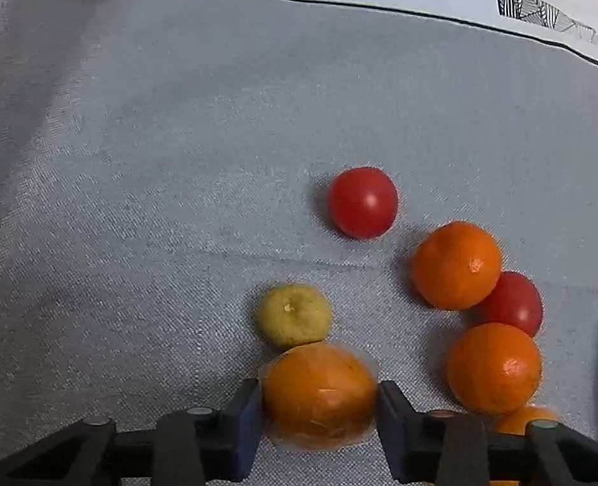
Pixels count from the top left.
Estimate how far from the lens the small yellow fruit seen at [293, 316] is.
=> It's about 17.4 centimeters away.
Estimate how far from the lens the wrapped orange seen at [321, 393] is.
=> It's about 13.6 centimeters away.
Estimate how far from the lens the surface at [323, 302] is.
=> It's about 18.1 centimeters away.
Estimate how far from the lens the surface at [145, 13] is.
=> It's about 26.0 centimeters away.
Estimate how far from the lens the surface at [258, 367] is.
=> It's about 18.2 centimeters away.
